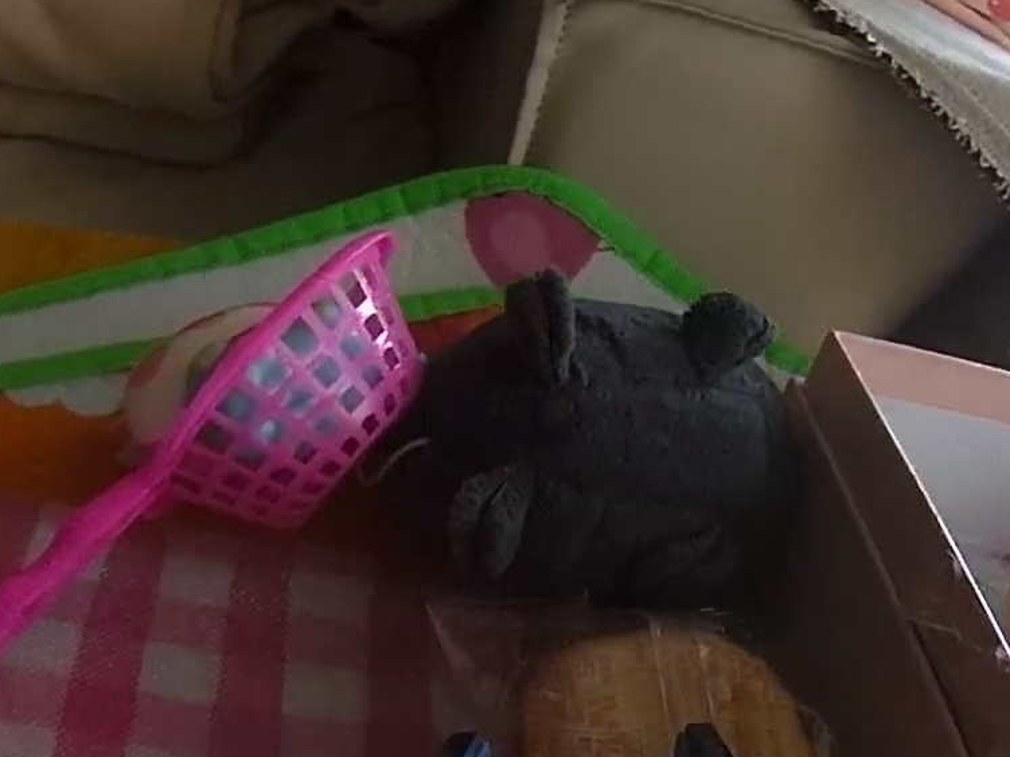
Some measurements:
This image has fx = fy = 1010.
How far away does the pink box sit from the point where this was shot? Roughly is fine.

The pink box sits about 195 millimeters away.

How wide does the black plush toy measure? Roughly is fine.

About 86 millimeters, judging by the image.

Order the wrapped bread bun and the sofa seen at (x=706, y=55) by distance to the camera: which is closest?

The wrapped bread bun is the nearer one.

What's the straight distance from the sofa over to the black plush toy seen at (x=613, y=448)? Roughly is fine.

Around 185 millimeters, point to point.

